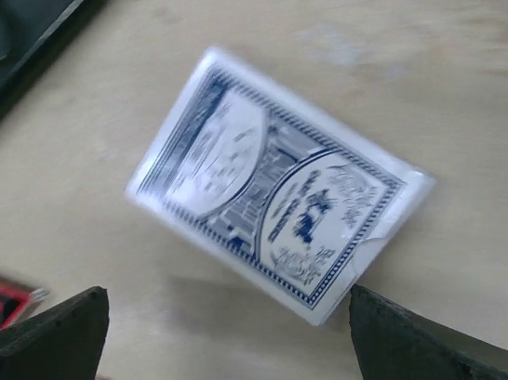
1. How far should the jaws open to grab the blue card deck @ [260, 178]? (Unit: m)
Maybe 0.065 m.
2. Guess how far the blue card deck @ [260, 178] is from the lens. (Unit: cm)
The blue card deck @ [260, 178] sits about 14.7 cm away.
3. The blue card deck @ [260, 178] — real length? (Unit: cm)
around 9.2 cm
